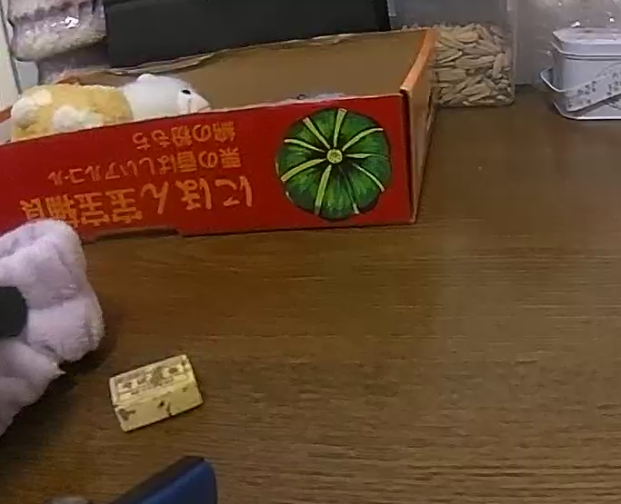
quick check: the spot at (348, 335) or the spot at (578, 130) closer to cam?
=> spot at (348, 335)
i need the depth for the spot at (155, 420)
[centimetres]
=> 23.0
How far would I have to move to get from the spot at (430, 436) to the spot at (518, 332) in a straight line? [centimetres]
=> 6.5
Estimate depth: the spot at (518, 332). [centimetres]
=> 24.7
Guess how far the spot at (117, 390) is from the lens. [centimetres]
=> 23.4
